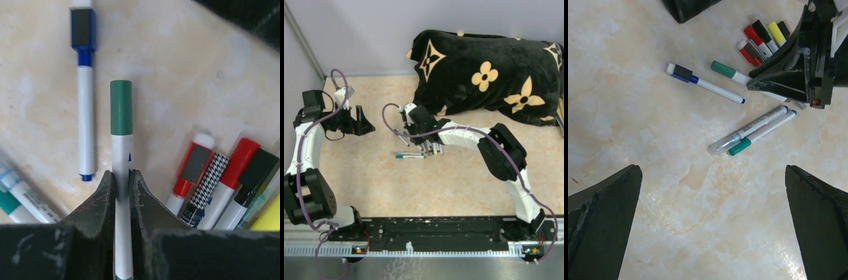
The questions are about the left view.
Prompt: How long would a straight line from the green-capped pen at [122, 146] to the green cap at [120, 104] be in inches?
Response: 0.9 inches.

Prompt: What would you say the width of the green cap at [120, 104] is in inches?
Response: 0.5 inches.

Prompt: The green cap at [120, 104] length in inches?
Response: 1.2 inches.

